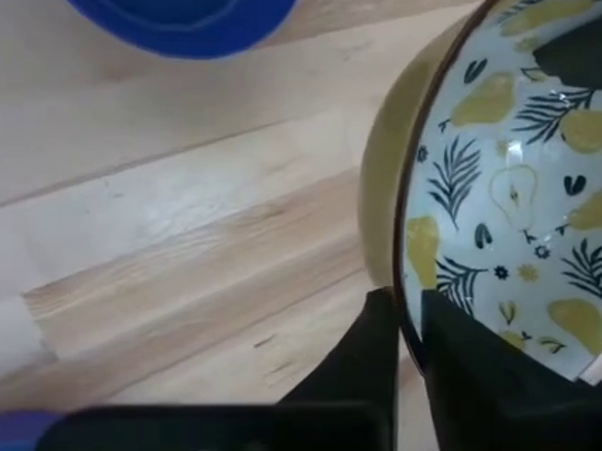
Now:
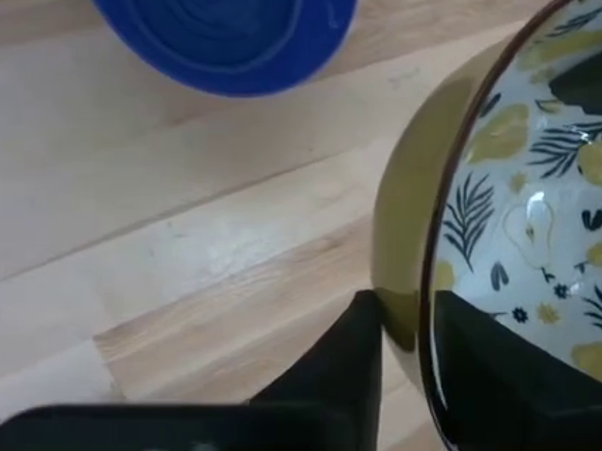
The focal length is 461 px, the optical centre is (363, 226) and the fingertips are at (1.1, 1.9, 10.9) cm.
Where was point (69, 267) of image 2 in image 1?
out of view
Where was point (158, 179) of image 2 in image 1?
[94, 136]
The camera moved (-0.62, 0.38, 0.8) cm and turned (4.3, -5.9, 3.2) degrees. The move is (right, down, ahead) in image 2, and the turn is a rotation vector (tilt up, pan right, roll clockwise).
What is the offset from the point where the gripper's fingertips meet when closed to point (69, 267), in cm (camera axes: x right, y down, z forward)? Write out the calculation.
Match in image 1: out of view, so can't triangulate
Depth ≈ 21.5 cm
Right of the camera = (x − centre x) × depth ÷ focal length = (69 − 363) × 21.5 ÷ 461 = -13.7 cm
Down from the camera = (y − centre y) × depth ÷ focal length = (267 − 226) × 21.5 ÷ 461 = 1.9 cm
From the fingertips = (right, down, depth) − fingertips = (-13.7, 1.9, 21.5) − (1.1, 1.9, 10.9) = (-14.8, 0.0, 10.6) cm
Between the fingers? no
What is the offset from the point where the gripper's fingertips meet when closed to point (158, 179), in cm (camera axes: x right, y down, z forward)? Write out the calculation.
Match in image 1: (94, 136)
Lens distortion: small, but the point shifts too little to triangulate reliably
Depth ≈ 22.9 cm
Right of the camera = (x − centre x) × depth ÷ focal length = (158 − 363) × 22.9 ÷ 461 = -10.2 cm
Down from the camera = (y − centre y) × depth ÷ focal length = (179 − 226) × 22.9 ÷ 461 = -2.3 cm
From the fingertips = (right, down, depth) − fingertips = (-10.2, -2.3, 22.9) − (1.1, 1.9, 10.9) = (-11.3, -4.2, 12.0) cm
Between the fingers? no
